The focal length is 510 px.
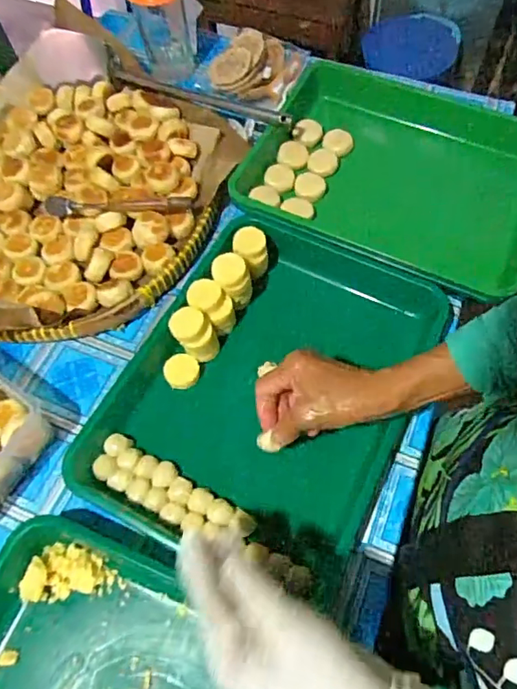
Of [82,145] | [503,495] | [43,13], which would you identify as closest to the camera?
[503,495]

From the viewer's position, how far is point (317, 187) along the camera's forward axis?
633mm

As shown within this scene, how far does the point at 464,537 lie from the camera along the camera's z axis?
333 mm

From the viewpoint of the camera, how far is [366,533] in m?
0.48

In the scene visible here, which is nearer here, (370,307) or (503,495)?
(503,495)

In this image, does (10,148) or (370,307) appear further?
(10,148)

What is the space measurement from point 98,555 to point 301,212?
1.435 ft

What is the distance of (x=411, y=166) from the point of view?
71.3 cm

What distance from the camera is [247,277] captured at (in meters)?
0.55

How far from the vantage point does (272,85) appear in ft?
2.34

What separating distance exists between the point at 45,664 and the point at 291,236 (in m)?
0.47

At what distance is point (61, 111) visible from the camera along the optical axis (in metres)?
0.71

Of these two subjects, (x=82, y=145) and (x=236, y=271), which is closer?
(x=236, y=271)

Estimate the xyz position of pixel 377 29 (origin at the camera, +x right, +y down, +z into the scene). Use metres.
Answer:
(0.373, -0.984, 1.549)

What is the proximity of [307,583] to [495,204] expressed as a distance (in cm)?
54.7

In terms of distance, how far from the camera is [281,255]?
60.2 cm

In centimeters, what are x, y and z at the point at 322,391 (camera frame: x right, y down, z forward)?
(5.2, 3.8, 41.3)

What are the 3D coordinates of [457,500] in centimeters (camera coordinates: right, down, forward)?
(14.0, 11.0, 35.5)

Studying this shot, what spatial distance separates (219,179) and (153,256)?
0.447 feet

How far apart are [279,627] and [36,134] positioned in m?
0.67

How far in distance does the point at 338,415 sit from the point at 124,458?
0.754ft

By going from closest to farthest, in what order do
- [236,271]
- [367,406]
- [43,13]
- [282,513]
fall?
[367,406]
[282,513]
[236,271]
[43,13]

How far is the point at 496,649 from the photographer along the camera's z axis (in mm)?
292
